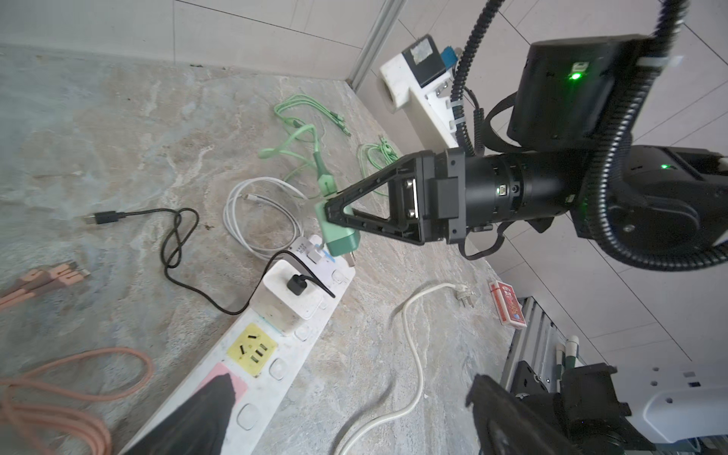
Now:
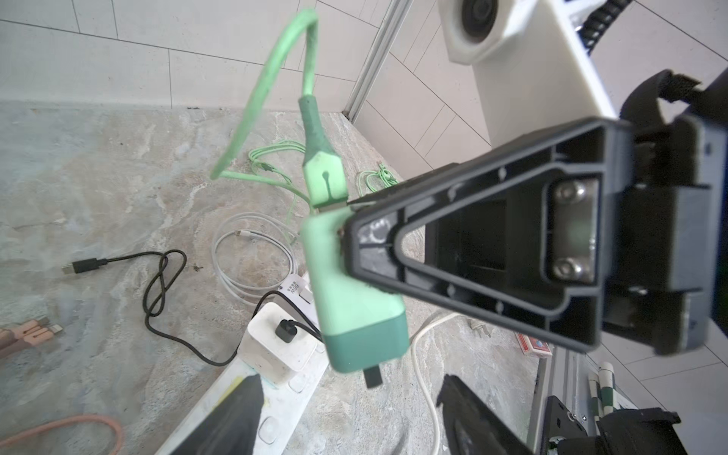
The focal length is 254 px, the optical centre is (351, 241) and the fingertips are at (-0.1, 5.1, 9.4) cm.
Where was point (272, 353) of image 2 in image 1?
[284, 302]
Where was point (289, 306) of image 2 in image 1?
[298, 264]
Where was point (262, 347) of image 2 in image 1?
[275, 297]
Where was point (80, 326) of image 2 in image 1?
[105, 272]
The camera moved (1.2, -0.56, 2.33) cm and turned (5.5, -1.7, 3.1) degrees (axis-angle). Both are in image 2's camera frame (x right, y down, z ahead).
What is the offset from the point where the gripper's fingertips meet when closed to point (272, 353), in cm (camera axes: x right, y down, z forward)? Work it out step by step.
In image 1: (284, 302)
Lens distortion: small
With the camera's turn undone = (284, 302) rotated by (-5.5, 1.7, -3.1) degrees = (294, 331)
Disparity in x = 294 - 272 = 22 px
Pixels from centre = 294 - 351 = -57 px
Depth = (focal length · move right - pixels from centre · move ahead) / disparity = (254 · 1.2 - (-57) · 2.33) / 22 = (304.8 - (-132.81)) / 22 = 437.61 / 22 = 19.9 cm
Right of the camera ≈ -6.2 cm
Down from the camera ≈ 8.1 cm
From the fingertips = (right, down, depth) - fingertips = (-6.2, 8.1, 19.9) - (-0.1, 5.1, 9.4) = (-6.1, 3.0, 10.5) cm
Between the fingers? no
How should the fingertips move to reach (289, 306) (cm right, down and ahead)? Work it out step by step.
In image 1: (298, 264)
Lens distortion: small
With the camera's turn undone = (298, 264) rotated by (-5.5, 1.7, -3.1) degrees = (307, 291)
Disparity in x = 307 - 289 = 18 px
Pixels from centre = 307 - 351 = -44 px
Depth = (focal length · move right - pixels from centre · move ahead) / disparity = (254 · 1.2 - (-44) · 2.33) / 18 = (304.8 - (-102.52)) / 18 = 407.32 / 18 = 22.6 cm
Right of the camera ≈ -5.6 cm
Down from the camera ≈ 5.5 cm
From the fingertips = (right, down, depth) - fingertips = (-5.6, 5.5, 22.6) - (-0.1, 5.1, 9.4) = (-5.5, 0.4, 13.2) cm
Between the fingers? no
